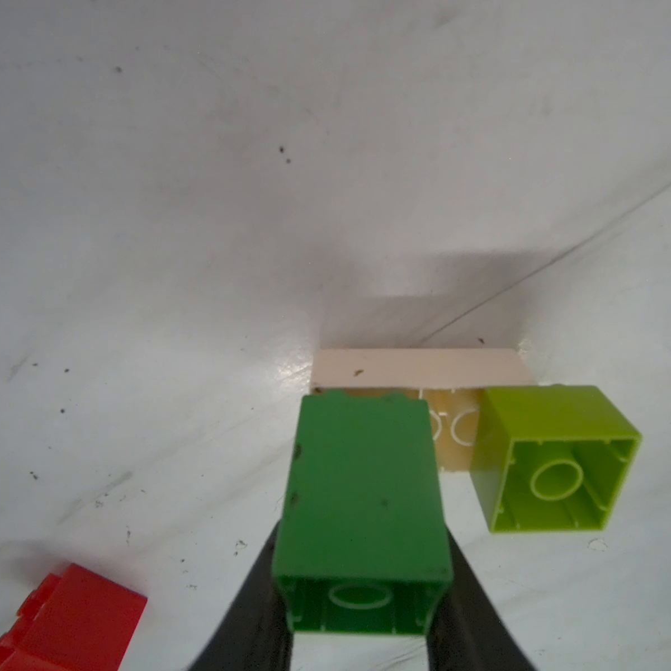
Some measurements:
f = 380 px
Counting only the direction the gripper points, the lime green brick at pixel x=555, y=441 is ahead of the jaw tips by 0.7 cm.
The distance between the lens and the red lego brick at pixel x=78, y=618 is 15.7 cm.
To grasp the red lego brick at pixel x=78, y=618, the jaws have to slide left.
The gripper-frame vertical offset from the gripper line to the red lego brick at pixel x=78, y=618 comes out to 8.5 cm down.
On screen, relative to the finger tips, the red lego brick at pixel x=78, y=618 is lower.
